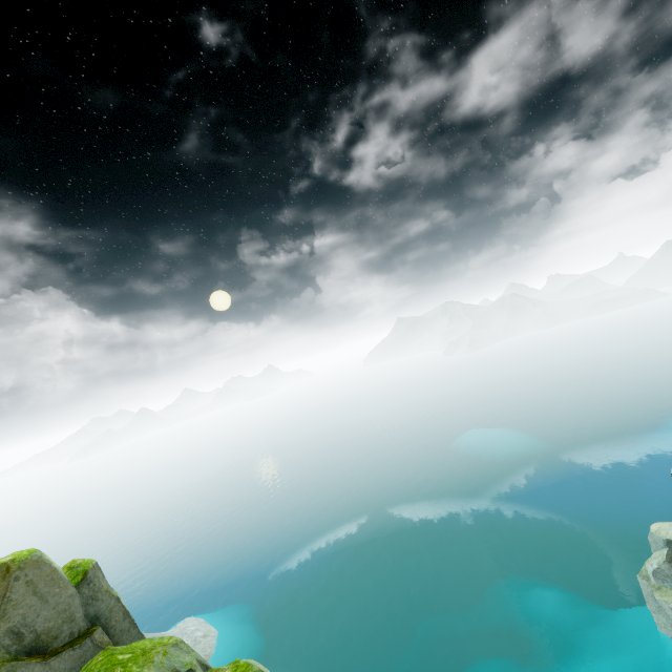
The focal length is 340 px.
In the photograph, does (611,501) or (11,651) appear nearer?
(11,651)

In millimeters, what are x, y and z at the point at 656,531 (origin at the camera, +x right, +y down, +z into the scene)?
(32251, 19688, 33781)

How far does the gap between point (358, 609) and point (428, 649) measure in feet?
76.0

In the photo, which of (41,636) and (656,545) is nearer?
(41,636)

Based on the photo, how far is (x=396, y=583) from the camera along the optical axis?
61.4m

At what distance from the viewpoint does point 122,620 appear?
11.1m

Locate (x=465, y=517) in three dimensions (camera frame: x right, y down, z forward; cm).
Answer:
(2832, 3955, 7338)

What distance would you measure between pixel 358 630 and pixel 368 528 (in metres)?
21.3

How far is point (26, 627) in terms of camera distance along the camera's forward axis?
8.84 m

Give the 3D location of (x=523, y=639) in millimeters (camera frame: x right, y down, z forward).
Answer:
(21859, 35452, 39188)

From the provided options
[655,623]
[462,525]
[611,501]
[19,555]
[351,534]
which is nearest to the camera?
[19,555]

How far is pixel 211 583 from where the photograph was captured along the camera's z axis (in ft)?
249

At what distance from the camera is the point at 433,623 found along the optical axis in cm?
4478

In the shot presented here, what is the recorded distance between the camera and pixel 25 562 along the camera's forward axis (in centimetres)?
955

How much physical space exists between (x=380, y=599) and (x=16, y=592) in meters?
66.8

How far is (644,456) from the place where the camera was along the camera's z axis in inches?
2662

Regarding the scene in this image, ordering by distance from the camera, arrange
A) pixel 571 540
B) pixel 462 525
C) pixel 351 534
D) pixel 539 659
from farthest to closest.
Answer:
1. pixel 351 534
2. pixel 462 525
3. pixel 571 540
4. pixel 539 659

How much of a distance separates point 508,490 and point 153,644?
85844 mm

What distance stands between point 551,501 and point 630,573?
2346 centimetres

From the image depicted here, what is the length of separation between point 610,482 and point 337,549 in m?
57.7

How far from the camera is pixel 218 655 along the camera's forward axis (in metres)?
45.6

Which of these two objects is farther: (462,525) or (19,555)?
(462,525)

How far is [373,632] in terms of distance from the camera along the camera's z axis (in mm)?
54312
